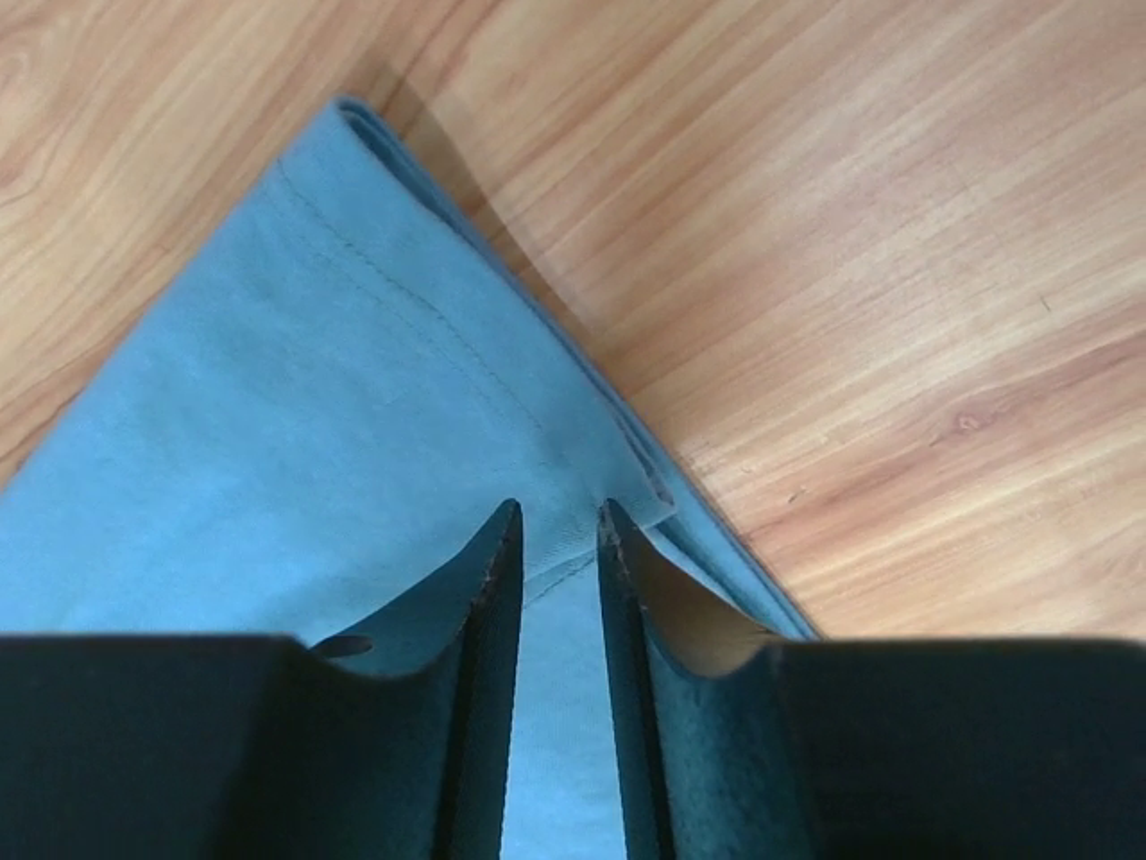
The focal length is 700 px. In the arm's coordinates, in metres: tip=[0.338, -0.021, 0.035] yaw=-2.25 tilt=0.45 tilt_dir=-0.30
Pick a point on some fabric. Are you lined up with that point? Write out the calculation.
Fabric: at (335, 393)
Where the gripper would land: (573, 483)
Error right in the image ≈ -0.057 m
Error up in the image ≈ 0.020 m
Image right, in the arm's axes = (cos(yaw), sin(yaw)) = (cos(-2.25), sin(-2.25)) = (-0.628, -0.778)
Image up, in the arm's axes = (-sin(yaw), cos(yaw)) = (0.778, -0.628)
Move = error right · image right + error up · image up = -0.057 · (-0.628, -0.778) + 0.020 · (0.778, -0.628) = (0.051, 0.032) m
New position = tip + move = (0.338, -0.021) + (0.051, 0.032) = (0.389, 0.011) m
Distance to move = √(0.051² + 0.032²) = 0.060 m
Lined up (within 0.02 m)? 0.060 ≥ 0.02, so no
